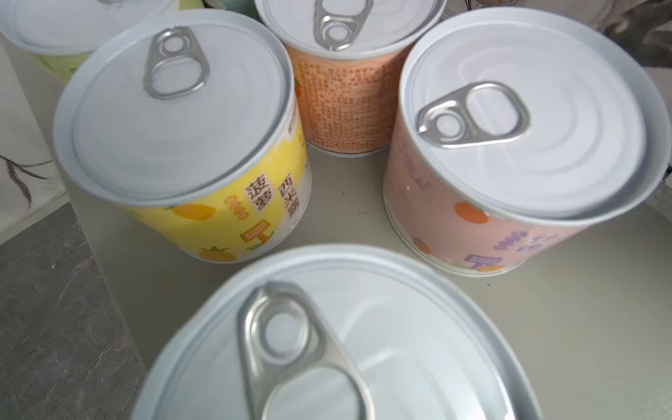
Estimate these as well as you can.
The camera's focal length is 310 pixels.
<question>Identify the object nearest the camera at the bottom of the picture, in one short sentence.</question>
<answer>It is a can with a silvery pull-tab lid.</answer>
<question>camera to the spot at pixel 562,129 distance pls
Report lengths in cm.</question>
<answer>The depth of the spot at pixel 562,129 is 8.7 centimetres.</answer>
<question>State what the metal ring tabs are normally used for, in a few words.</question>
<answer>Pulling the lids open</answer>
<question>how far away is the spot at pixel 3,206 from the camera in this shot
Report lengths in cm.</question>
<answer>From the viewpoint of this photo, the spot at pixel 3,206 is 53.4 centimetres away.</answer>
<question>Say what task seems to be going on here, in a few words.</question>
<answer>Handling or arranging sealed cans</answer>
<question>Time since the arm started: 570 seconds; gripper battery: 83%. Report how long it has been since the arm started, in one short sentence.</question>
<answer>The arm started 570 seconds ago.</answer>
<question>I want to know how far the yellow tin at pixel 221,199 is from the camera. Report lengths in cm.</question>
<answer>From where the picture was taken, the yellow tin at pixel 221,199 is about 9.2 centimetres away.</answer>
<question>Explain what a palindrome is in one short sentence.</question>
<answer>A palindrome is a word or phrase that reads the same forwards and backwards.</answer>
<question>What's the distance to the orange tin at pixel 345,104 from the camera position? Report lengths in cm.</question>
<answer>The range from the camera to the orange tin at pixel 345,104 is 12.0 centimetres.</answer>
